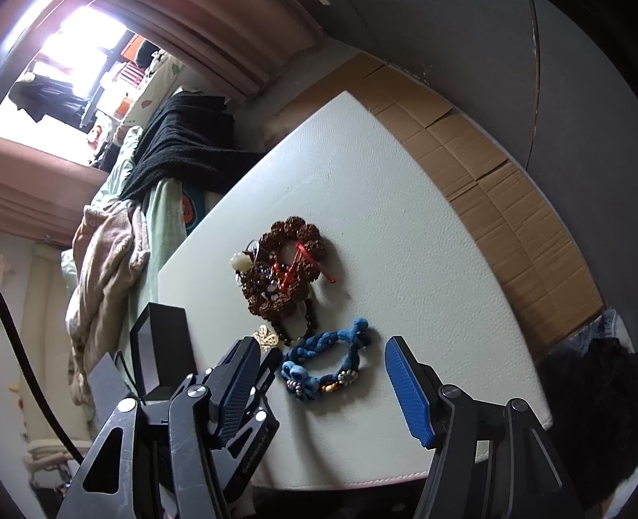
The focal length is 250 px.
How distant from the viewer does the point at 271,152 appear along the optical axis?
0.293 metres

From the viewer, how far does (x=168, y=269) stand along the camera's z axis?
385 millimetres

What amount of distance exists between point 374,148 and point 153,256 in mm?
500

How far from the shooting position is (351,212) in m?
0.205

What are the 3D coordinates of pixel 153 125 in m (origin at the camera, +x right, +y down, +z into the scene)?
(-0.757, -0.635, 0.859)

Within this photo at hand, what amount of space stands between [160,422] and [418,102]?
957 mm

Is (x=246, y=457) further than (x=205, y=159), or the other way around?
(x=205, y=159)

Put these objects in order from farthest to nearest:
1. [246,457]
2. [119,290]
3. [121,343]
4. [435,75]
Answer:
[435,75] → [121,343] → [119,290] → [246,457]

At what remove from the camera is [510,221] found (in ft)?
1.557

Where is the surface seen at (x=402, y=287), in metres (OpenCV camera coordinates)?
(0.057, 0.018, 0.166)

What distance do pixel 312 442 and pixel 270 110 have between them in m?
1.417

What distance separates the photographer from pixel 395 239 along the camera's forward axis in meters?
0.177

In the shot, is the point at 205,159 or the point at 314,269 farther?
the point at 205,159

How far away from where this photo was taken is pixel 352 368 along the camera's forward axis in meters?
0.165

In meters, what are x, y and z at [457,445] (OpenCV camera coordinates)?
(0.037, 0.048, 0.046)

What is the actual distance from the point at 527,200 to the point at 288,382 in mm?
650

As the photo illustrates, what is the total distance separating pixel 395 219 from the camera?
0.180m

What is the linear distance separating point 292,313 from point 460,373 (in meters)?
0.135

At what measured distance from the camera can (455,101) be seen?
0.591 meters

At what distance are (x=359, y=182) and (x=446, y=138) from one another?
23.85 inches

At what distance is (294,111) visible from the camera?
1.056 metres

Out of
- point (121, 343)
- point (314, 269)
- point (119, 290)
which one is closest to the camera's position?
point (314, 269)
